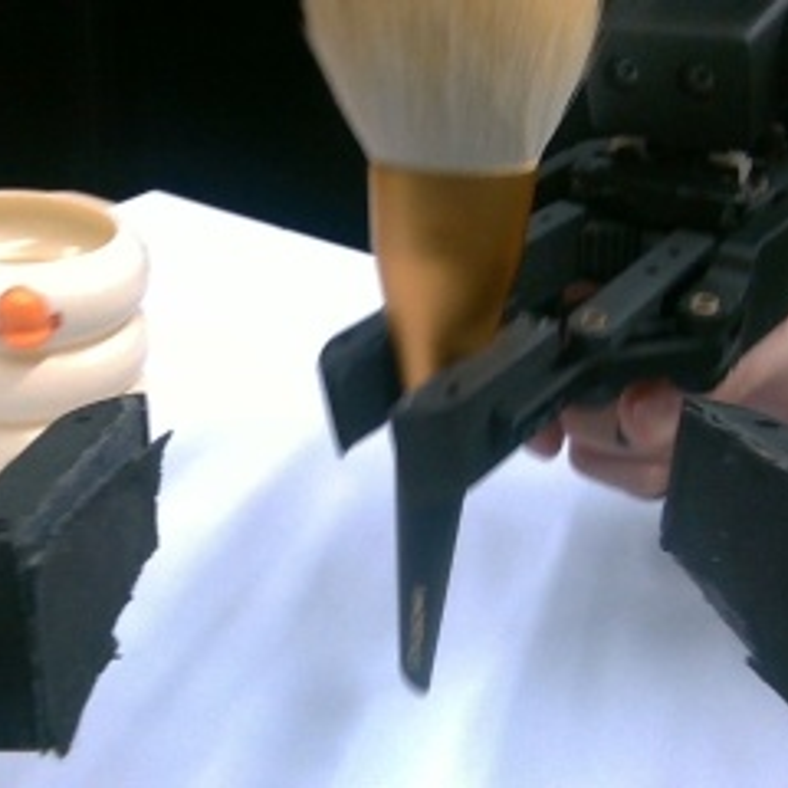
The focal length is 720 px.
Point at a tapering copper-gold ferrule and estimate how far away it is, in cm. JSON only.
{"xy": [448, 215], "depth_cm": 12.8}
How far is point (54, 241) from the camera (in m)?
0.318
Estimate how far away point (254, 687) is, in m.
0.244
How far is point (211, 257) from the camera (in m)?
0.521
